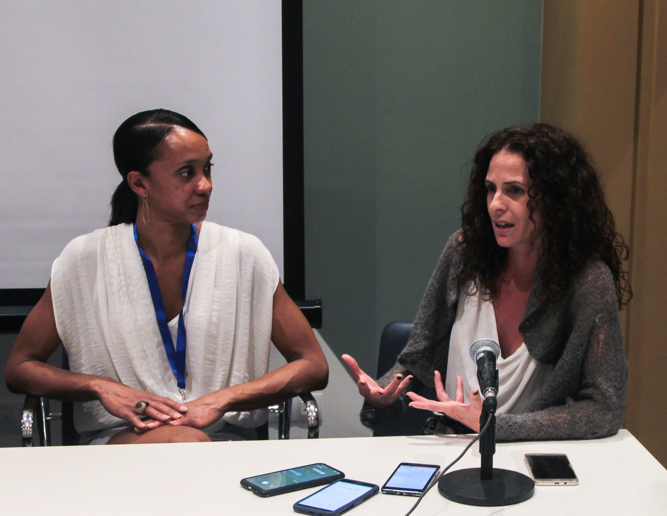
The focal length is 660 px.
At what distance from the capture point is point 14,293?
242 cm

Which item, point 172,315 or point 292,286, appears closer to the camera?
point 172,315

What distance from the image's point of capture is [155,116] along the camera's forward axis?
2047 millimetres

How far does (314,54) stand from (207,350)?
4.40 feet

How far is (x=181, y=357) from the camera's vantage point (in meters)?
2.01

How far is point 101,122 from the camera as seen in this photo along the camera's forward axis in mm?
2426

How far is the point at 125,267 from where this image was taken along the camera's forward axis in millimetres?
2018

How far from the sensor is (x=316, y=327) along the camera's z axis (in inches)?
99.4

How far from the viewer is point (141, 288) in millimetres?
2008

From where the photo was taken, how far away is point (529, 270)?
1.78 meters

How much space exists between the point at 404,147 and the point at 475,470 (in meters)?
1.80

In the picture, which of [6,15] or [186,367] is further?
[6,15]

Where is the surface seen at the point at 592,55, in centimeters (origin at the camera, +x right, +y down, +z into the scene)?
(96, -75, 245)

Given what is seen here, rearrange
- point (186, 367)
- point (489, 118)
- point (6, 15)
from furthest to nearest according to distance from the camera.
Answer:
point (489, 118)
point (6, 15)
point (186, 367)

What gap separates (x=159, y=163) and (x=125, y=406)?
73 centimetres

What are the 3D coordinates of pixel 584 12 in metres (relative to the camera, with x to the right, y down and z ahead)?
(0.92, -0.90, 2.43)

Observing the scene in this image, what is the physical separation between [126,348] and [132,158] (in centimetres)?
59

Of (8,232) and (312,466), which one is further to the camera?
(8,232)

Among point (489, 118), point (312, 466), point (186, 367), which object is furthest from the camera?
point (489, 118)

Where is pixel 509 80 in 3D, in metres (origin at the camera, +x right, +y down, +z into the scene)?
(0.74, -0.75, 2.80)

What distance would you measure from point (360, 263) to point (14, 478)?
1.77 metres

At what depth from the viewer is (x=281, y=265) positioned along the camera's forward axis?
2.52 m

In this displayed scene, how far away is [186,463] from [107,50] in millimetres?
1700
